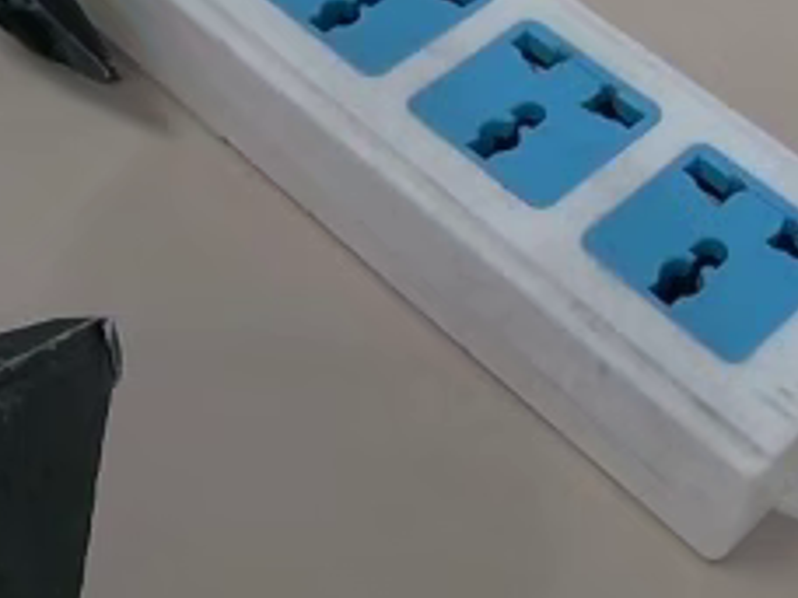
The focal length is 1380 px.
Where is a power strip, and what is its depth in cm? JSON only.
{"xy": [684, 292], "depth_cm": 22.6}
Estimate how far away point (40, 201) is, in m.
0.271
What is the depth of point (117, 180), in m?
0.275
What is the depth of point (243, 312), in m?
0.258
